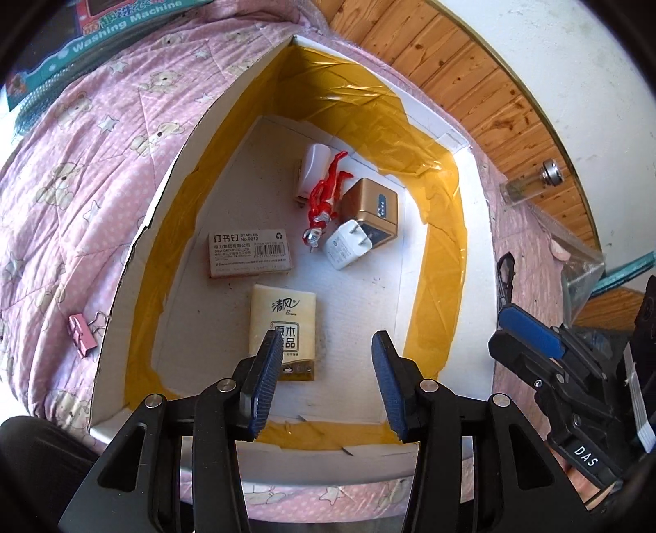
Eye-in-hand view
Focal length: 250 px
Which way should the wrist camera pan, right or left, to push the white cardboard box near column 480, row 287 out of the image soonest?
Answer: left
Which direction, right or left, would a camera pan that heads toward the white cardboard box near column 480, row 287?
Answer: right
